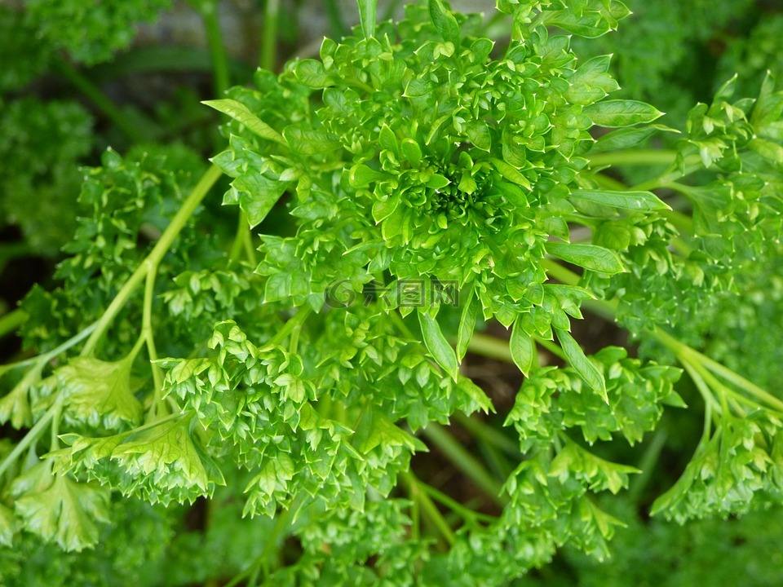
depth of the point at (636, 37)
Approx. 20.3 cm.
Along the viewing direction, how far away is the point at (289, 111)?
Approx. 16.5 cm.
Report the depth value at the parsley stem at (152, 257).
Approx. 16.2 cm.
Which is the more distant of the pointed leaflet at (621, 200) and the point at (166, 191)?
The point at (166, 191).
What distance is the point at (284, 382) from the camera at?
Approx. 14.2 cm.
